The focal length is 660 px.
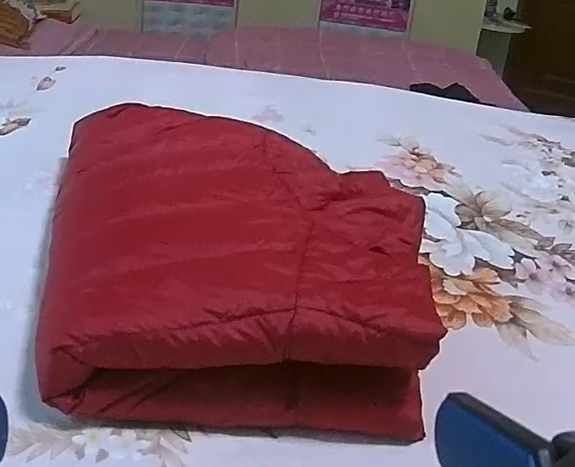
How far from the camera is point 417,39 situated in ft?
9.102

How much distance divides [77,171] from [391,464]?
323 mm

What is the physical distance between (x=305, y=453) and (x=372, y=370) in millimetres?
63

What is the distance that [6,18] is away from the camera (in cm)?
184.0

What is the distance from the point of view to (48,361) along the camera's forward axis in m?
0.323

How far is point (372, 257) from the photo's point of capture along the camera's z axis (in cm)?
39.9

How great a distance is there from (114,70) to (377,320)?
0.641 meters

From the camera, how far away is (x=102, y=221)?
1.366 feet

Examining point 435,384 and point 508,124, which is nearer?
point 435,384

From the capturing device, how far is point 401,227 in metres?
0.454

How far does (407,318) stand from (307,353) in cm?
5.7

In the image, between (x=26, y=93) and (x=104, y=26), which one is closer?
(x=26, y=93)

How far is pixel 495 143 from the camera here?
840mm

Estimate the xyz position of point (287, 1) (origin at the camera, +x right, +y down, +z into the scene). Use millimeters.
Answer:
(11, -975, 2662)

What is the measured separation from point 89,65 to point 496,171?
0.552 meters

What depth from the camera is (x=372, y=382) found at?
371 mm

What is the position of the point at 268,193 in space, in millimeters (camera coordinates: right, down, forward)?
(-12, -27, 441)

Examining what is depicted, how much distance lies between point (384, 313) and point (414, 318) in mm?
17

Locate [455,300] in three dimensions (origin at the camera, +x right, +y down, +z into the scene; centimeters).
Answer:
(13.3, 5.2, 50.7)

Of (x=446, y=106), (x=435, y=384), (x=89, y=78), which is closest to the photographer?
(x=435, y=384)

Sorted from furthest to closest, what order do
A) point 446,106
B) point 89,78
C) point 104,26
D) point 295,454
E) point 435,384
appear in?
point 104,26, point 446,106, point 89,78, point 435,384, point 295,454

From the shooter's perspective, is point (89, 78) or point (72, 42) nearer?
point (89, 78)

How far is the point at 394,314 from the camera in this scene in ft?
1.146
